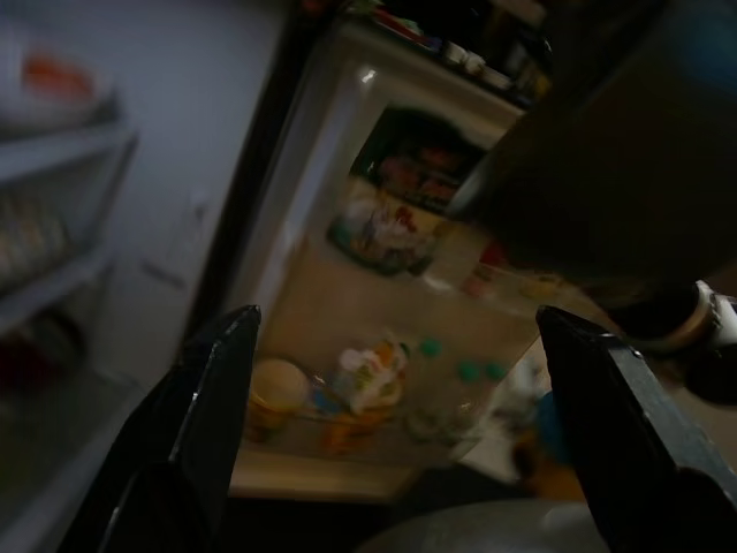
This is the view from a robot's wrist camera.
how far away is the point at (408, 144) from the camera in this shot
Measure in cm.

47.9 cm

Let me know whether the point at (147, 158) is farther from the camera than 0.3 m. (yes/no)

Yes

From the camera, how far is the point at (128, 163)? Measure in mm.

569 mm

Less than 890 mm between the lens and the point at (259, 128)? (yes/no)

Yes

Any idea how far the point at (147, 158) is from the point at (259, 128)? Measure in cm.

14.5 cm

